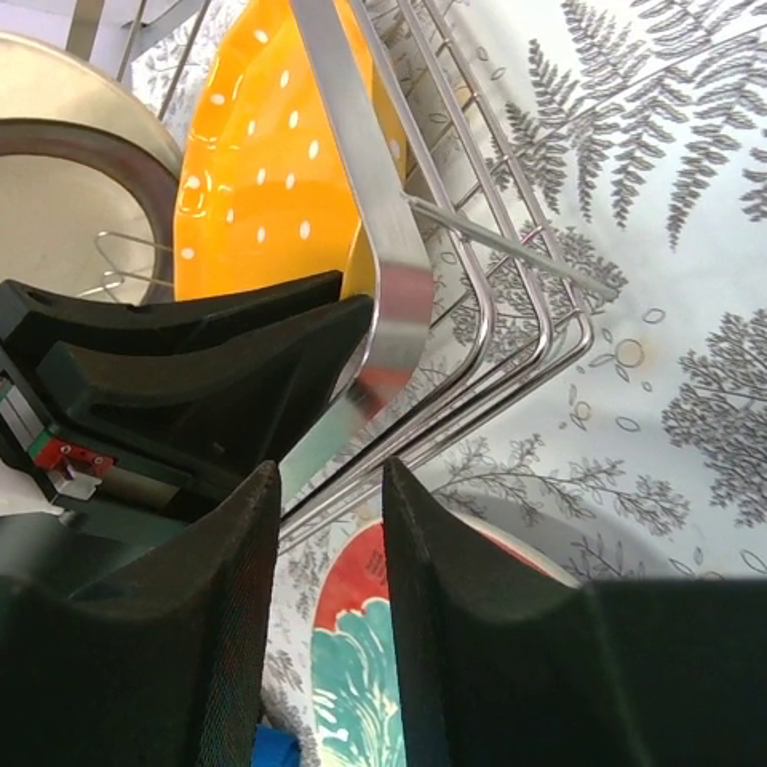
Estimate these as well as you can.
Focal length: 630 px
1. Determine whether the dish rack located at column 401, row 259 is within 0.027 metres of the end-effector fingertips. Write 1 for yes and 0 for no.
0
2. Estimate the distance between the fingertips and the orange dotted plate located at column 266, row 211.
198 millimetres
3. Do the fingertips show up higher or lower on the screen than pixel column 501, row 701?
higher
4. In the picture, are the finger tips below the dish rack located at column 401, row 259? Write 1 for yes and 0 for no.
1
